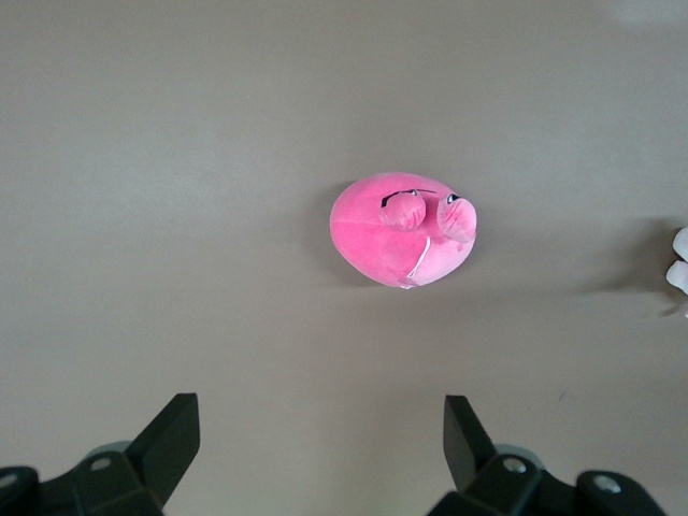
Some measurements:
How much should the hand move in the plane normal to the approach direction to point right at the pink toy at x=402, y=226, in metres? 0.068 metres right and 0.076 metres up
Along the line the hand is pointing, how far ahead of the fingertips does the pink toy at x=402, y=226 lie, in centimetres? approx. 28.5 centimetres
